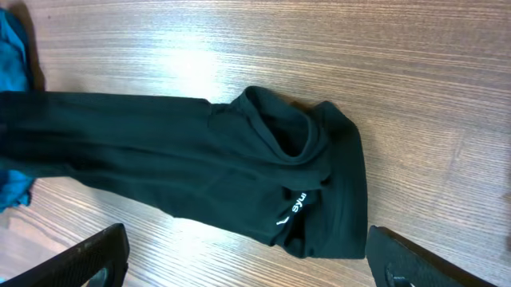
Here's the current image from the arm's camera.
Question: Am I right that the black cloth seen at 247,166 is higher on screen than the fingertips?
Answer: Yes.

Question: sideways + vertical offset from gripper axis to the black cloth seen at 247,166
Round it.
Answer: Move the gripper 1 centimetre left and 9 centimetres down.

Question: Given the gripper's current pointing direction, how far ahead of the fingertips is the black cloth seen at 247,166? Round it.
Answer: 21 centimetres along the approach axis.

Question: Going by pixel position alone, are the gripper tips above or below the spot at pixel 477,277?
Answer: In the image, the gripper tips are above the spot at pixel 477,277.

